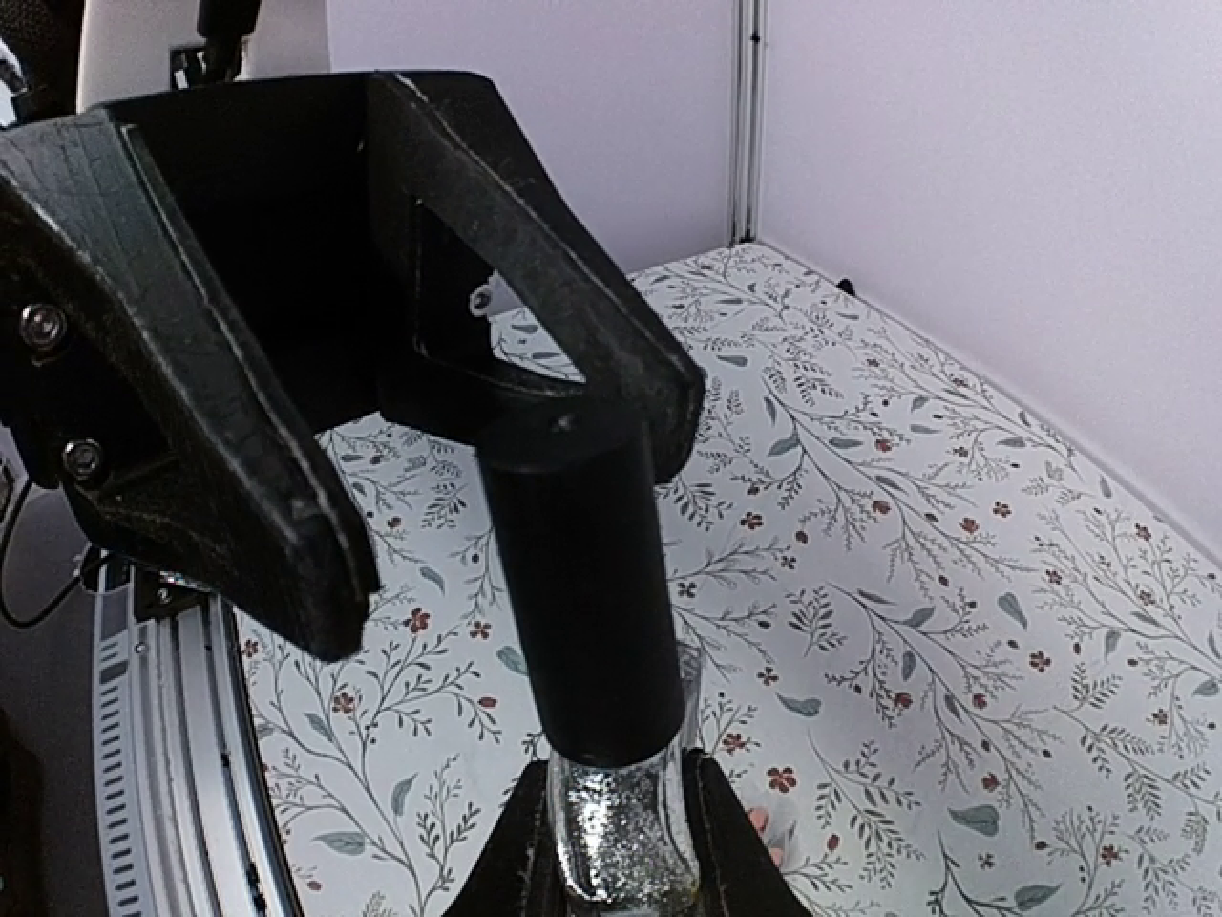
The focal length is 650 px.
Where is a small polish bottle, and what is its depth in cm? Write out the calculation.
Pixel: (621, 831)
Edges: (530, 673), (676, 648)
Size in pixels = √((676 - 530)² + (673 - 648)²) = 148 px
True size ≈ 1.4 cm
Depth = focal length · true size / size in pixels = 650 · 1.4 / 148 = 6.1 cm
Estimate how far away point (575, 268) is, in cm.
7.7
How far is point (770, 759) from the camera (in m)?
0.34
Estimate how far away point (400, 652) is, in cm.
40.0
